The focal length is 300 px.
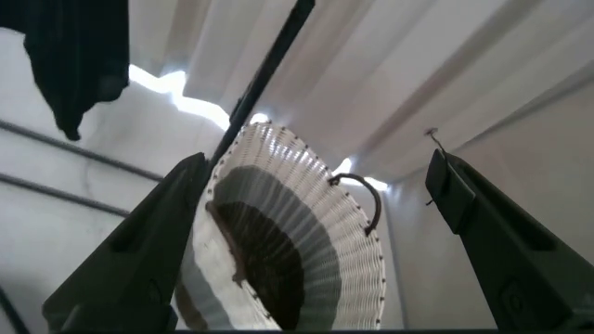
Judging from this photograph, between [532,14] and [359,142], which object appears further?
[359,142]

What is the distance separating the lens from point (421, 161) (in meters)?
1.371

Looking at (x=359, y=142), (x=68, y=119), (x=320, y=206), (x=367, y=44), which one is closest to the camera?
(x=68, y=119)

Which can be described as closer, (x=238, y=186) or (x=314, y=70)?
(x=238, y=186)

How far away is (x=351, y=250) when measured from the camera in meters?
0.687

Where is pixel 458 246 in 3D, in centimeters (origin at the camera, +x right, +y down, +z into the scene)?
(61.9, 30.1, 111.9)

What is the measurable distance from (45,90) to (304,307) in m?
0.710

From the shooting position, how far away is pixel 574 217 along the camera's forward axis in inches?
34.60

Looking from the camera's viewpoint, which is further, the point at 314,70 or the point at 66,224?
the point at 314,70

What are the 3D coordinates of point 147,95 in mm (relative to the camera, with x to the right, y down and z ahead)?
(-526, -256, 1057)

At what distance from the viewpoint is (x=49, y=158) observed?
2.647ft

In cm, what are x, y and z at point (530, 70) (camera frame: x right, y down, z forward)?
(79.4, -32.3, 98.7)

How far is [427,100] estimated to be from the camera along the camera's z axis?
1.107 m

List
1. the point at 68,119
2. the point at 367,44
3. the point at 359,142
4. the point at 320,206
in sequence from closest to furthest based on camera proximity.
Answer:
the point at 68,119 < the point at 320,206 < the point at 367,44 < the point at 359,142

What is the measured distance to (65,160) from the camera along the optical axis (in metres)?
0.823

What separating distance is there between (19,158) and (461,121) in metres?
1.445

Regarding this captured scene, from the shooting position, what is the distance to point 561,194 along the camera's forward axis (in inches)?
36.45

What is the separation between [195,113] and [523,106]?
48.49 inches

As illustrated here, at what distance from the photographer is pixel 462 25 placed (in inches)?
34.84

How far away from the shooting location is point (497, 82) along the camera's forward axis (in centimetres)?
102.6

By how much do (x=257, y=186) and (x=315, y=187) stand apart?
0.181m

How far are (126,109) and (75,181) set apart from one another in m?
0.299

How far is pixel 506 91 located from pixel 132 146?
4.246 feet
